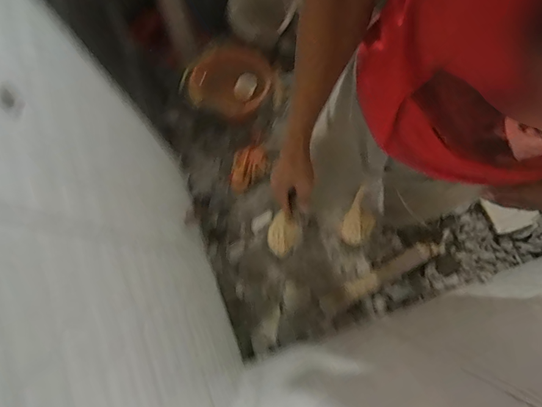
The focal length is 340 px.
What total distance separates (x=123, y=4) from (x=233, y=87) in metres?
0.61

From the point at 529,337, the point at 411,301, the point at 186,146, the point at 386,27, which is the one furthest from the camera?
the point at 186,146

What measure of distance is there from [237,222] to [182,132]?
1.438 ft

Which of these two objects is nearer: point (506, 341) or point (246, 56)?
point (506, 341)

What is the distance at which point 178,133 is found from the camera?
1403 millimetres

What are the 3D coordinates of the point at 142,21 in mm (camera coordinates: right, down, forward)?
(-594, -840, 1577)

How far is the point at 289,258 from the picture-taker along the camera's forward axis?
137.1cm

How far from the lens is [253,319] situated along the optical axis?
1.30 meters

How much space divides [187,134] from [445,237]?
111.9cm

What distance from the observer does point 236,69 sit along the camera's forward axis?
4.801ft

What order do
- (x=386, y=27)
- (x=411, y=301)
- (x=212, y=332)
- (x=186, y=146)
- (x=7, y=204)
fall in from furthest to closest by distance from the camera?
(x=186, y=146)
(x=411, y=301)
(x=212, y=332)
(x=386, y=27)
(x=7, y=204)

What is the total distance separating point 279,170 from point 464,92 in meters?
1.13

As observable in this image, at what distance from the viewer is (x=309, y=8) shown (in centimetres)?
38.9

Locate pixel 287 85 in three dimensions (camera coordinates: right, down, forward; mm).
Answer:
(75, -523, 1519)

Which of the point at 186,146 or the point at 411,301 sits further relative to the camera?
the point at 186,146

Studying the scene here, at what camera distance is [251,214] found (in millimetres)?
1385

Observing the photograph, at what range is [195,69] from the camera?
130.0 cm

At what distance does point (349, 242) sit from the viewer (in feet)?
4.41

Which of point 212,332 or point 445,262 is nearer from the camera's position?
point 212,332

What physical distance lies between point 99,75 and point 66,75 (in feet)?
0.29

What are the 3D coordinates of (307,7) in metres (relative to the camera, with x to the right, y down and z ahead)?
(0.042, -0.223, 0.388)

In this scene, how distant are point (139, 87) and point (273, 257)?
1.15 m

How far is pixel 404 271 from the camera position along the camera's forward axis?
1309mm
